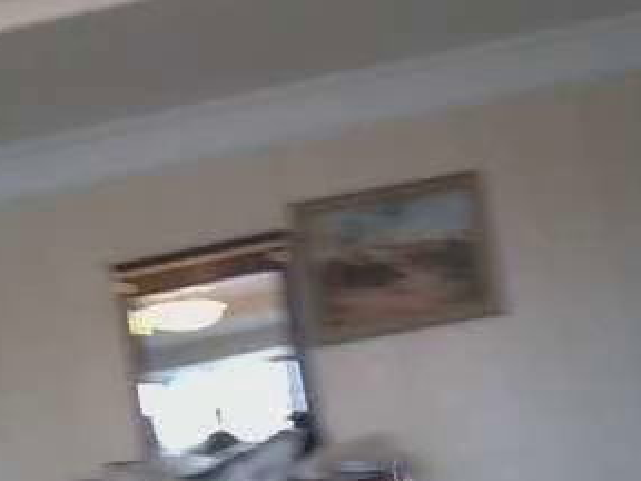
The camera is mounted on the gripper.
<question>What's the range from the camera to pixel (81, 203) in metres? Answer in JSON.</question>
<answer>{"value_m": 3.84}</answer>
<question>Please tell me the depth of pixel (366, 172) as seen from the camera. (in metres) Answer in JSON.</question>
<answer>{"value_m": 3.73}</answer>
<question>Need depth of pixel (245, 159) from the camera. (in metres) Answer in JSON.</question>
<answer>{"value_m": 3.80}</answer>
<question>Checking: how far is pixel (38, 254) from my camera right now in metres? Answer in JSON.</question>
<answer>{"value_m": 3.81}</answer>
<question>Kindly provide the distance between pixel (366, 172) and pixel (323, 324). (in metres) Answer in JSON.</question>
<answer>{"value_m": 0.67}</answer>
